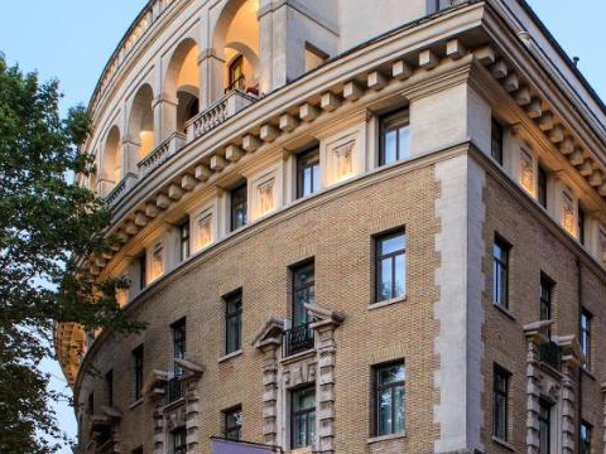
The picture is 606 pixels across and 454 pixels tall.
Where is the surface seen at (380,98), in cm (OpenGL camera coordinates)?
(194, 317, -3520)

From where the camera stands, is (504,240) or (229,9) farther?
(229,9)

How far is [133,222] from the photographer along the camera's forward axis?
148 ft

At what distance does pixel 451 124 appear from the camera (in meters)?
33.7

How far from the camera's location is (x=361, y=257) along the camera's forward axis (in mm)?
34890

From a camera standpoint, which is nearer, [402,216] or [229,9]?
[402,216]

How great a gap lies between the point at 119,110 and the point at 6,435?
17.6 m

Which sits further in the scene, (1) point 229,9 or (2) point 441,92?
(1) point 229,9

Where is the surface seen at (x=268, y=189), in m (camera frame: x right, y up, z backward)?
(-0.93, 1.00, -38.76)

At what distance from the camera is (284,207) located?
37482 mm

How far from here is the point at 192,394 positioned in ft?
133

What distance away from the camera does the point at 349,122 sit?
3608 cm

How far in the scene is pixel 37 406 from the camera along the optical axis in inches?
1498

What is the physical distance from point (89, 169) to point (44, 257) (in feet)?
17.2

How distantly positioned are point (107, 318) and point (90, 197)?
13.5 feet

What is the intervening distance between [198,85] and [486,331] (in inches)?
654

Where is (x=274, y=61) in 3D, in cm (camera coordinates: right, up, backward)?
(-73, 442, -3827)

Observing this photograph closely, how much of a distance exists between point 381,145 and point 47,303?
9.56 m

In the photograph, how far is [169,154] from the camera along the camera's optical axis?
145 ft

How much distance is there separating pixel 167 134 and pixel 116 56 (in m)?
8.71

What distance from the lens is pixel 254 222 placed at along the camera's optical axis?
38569 mm
